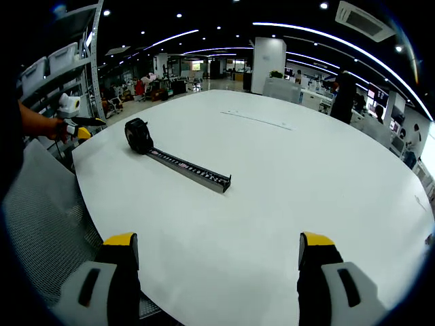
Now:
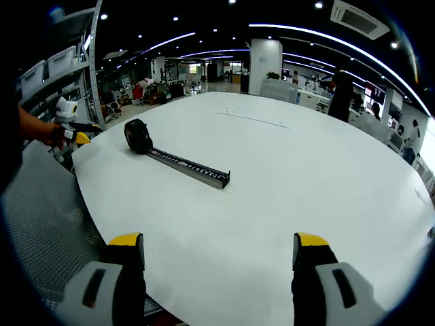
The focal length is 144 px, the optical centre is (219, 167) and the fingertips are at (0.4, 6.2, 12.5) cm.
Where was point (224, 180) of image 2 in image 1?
[225, 184]
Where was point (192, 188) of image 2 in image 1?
[192, 191]
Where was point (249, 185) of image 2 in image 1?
[250, 188]
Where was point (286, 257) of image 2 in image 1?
[289, 257]
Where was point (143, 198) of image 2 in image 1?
[142, 200]
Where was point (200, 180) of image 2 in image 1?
[200, 184]
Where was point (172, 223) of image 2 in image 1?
[172, 227]
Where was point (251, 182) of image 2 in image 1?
[252, 186]
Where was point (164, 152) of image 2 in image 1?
[164, 153]
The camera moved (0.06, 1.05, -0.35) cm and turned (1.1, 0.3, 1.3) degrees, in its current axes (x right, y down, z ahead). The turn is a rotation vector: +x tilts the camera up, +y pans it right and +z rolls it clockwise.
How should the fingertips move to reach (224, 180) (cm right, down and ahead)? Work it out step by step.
Same point in image 1: (225, 184)
Lens distortion: small
With the camera's turn undone = (225, 184) rotated by (-1.1, -0.3, -1.3) degrees = (225, 187)
Disparity in y = 187 − 180 = 7 px, too small to triangulate
Depth by eye ≈ 24.2 cm
Right of the camera = (x − centre x) × depth ÷ focal length = (224 − 219) × 24.2 ÷ 144 = 0.8 cm
Down from the camera = (y − centre y) × depth ÷ focal length = (180 − 167) × 24.2 ÷ 144 = 2.2 cm
Offset = (right, down, depth) − fingertips = (0.8, 2.2, 24.2) − (0.4, 6.2, 12.5) = (0.4, -4.0, 11.7) cm
Would the fingertips close on that exact spot? no
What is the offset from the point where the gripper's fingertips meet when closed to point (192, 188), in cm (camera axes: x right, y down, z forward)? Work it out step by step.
Same point in image 1: (192, 191)
Lens distortion: small
With the camera's turn undone = (192, 191) rotated by (-1.1, -0.3, -1.3) degrees = (192, 194)
Disparity in y = 194 − 188 = 6 px, too small to triangulate
Depth by eye ≈ 24.6 cm
Right of the camera ≈ -4.8 cm
Down from the camera ≈ 3.6 cm
Offset = (right, down, depth) − fingertips = (-4.8, 3.6, 24.6) − (0.4, 6.2, 12.5) = (-5.2, -2.6, 12.1) cm
Would the fingertips close on that exact spot? no
